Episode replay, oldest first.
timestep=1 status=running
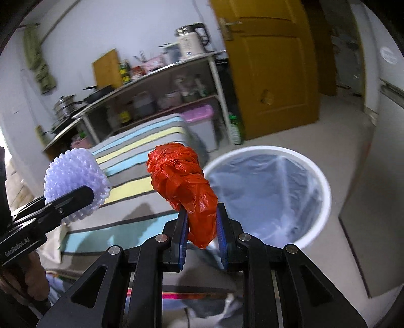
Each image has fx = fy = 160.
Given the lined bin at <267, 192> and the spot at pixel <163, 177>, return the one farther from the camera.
lined bin at <267, 192>
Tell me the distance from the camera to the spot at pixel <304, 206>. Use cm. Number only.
25.7
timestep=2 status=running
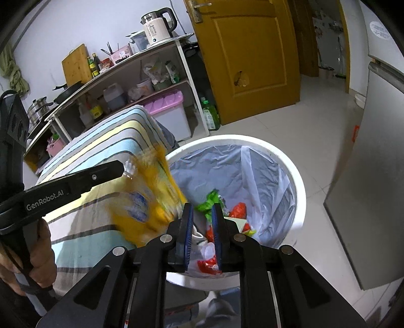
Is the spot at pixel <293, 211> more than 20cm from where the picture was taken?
Nope
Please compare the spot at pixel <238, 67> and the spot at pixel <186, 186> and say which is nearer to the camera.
spot at pixel <186, 186>
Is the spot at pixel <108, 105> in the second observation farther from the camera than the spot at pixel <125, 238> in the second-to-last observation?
Yep
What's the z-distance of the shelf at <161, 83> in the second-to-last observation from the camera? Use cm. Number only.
123.3
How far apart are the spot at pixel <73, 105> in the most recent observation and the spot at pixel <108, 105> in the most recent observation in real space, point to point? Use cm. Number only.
39.8
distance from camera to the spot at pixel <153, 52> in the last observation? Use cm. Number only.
72.5
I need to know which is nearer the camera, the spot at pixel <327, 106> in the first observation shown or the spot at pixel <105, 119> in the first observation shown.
spot at pixel <105, 119> in the first observation shown
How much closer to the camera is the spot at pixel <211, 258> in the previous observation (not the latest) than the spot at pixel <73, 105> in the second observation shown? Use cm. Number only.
82.4
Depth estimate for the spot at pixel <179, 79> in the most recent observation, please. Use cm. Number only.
108.1
